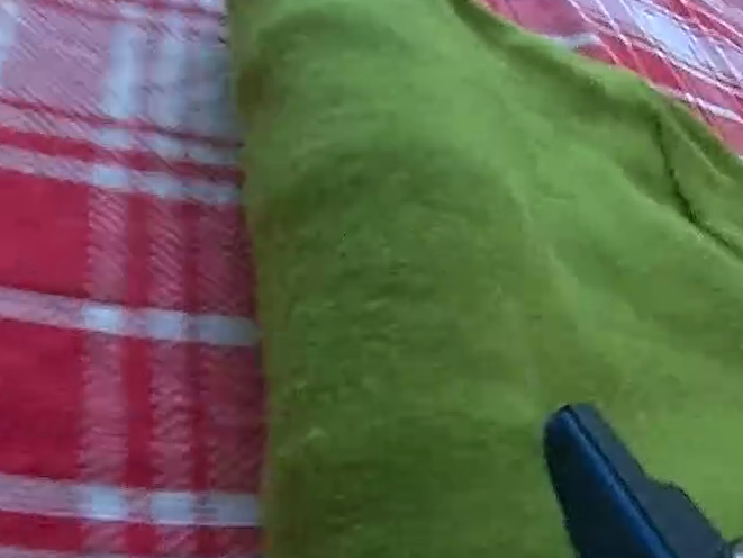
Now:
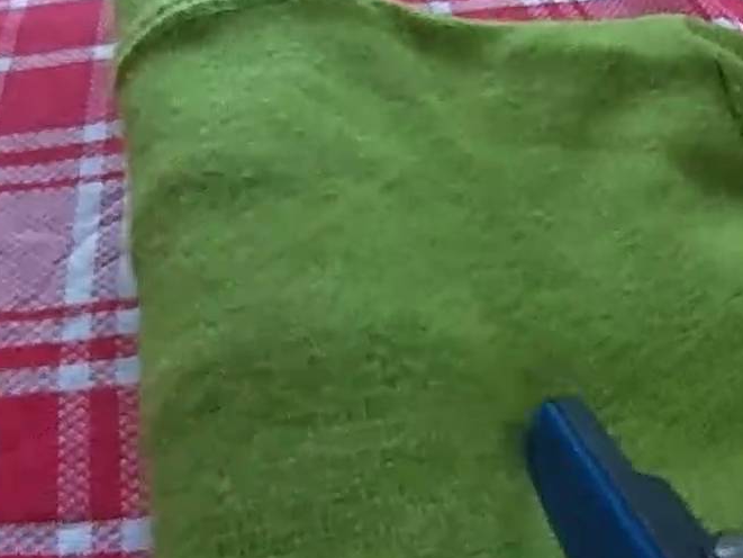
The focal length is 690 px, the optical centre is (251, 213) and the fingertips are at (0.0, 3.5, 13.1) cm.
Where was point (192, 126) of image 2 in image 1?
out of view
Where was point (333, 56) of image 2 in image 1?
out of view
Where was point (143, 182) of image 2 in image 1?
[265, 18]
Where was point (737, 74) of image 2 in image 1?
[669, 127]
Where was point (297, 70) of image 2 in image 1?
out of view
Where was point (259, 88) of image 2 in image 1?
out of view
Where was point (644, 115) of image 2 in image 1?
[602, 129]
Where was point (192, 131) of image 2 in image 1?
out of view
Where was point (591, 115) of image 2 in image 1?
[569, 113]
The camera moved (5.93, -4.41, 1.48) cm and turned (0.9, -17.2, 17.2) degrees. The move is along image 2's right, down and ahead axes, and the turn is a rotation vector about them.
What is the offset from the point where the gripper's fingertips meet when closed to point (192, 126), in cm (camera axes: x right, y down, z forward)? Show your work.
Match in image 1: out of view, so can't triangulate
Depth ≈ 16.2 cm
Right of the camera = (x − centre x) × depth / focal length = (192 − 251) × 16.2 / 690 = -1.4 cm
Down from the camera = (y − centre y) × depth / focal length = (126 − 213) × 16.2 / 690 = -2.0 cm
Offset = (right, down, depth) − fingertips = (-1.4, -2.0, 16.2) − (0.0, 3.5, 13.1) = (-1.4, -5.5, 3.1) cm
Would the fingertips close on that exact spot? no
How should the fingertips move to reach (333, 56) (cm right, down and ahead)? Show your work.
Match in image 1: out of view, so can't triangulate
Depth ≈ 17.7 cm
Right of the camera = (x − centre x) × depth / focal length = (333 − 251) × 17.7 / 690 = 2.1 cm
Down from the camera = (y − centre y) × depth / focal length = (56 − 213) × 17.7 / 690 = -4.0 cm
Offset = (right, down, depth) − fingertips = (2.1, -4.0, 17.7) − (0.0, 3.5, 13.1) = (2.1, -7.5, 4.6) cm
Would the fingertips close on that exact spot? no
